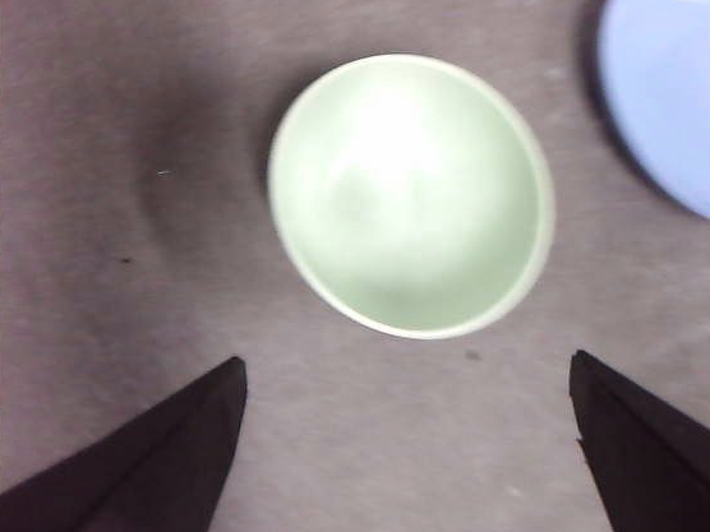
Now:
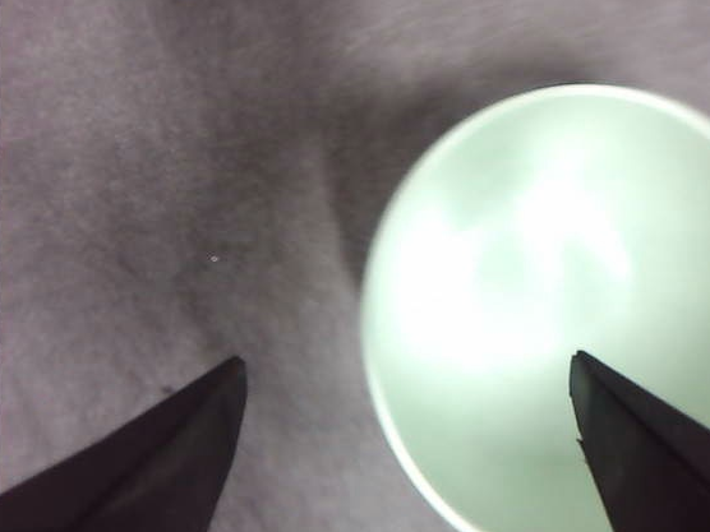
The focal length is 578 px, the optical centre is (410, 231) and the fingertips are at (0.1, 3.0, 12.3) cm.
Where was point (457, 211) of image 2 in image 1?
[327, 141]
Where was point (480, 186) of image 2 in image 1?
[341, 126]
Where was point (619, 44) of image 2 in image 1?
[442, 53]
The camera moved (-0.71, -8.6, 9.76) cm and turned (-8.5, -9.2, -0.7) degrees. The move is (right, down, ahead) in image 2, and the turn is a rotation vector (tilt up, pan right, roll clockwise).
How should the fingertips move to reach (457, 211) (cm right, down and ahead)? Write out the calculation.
Match in image 1: (327, 141)
Lens distortion: small
With the camera's turn undone = (327, 141) rotated by (8.5, 9.2, 0.7) degrees = (421, 51)
Shift in y = 51 - 211 = -160 px
Pixels from centre = 51 - 231 = -180 px
Depth = (focal length · move down - pixels from centre · move ahead) / shift = (578 · (-8.6) - (-180) · 9.76) / (-160) = (-4970.8 - (-1756.8)) / (-160) = -3214 / (-160) = 20.1 cm
Right of the camera = (x - centre x) · depth / focal length = (457 - 410) · 20.1 / 578 = 1.6 cm
Down from the camera = (y - centre y) · depth / focal length = (211 - 231) · 20.1 / 578 = -0.7 cm
From the fingertips = (right, down, depth) - fingertips = (1.6, -0.7, 20.1) - (0.1, 3.0, 12.3) = (1.5, -3.7, 7.8) cm
Is that point where the fingertips would close? no
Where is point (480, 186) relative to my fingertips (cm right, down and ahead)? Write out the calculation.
Match in image 1: (341, 126)
Lens distortion: small
With the camera's turn undone = (341, 126) rotated by (8.5, 9.2, 0.7) degrees = (435, 35)
Shift in y = 35 - 186 = -151 px
Pixels from centre = 35 - 231 = -196 px
Depth = (focal length · move down - pixels from centre · move ahead) / shift = (578 · (-8.6) - (-196) · 9.76) / (-151) = (-4970.8 - (-1912.96)) / (-151) = -3057.84 / (-151) = 20.3 cm
Right of the camera = (x - centre x) · depth / focal length = (480 - 410) · 20.3 / 578 = 2.5 cm
Down from the camera = (y - centre y) · depth / focal length = (186 - 231) · 20.3 / 578 = -1.6 cm
From the fingertips = (right, down, depth) - fingertips = (2.5, -1.6, 20.3) - (0.1, 3.0, 12.3) = (2.4, -4.6, 8.0) cm
Is that point where the fingertips would close? no
